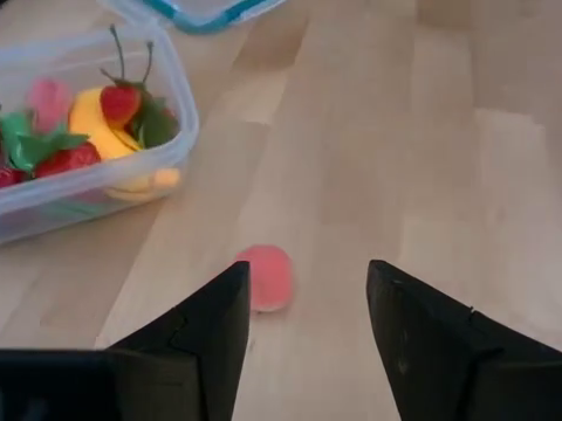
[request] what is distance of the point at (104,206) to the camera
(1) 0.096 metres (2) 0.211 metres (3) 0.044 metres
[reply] 2
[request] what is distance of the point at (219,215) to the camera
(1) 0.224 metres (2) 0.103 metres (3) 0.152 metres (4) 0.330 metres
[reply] 1
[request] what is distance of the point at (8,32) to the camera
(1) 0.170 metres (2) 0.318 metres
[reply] 2
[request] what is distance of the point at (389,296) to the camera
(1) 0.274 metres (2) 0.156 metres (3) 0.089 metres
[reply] 3
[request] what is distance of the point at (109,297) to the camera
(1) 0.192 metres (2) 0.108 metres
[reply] 1
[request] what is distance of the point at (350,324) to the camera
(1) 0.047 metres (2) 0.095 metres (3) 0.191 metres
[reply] 3
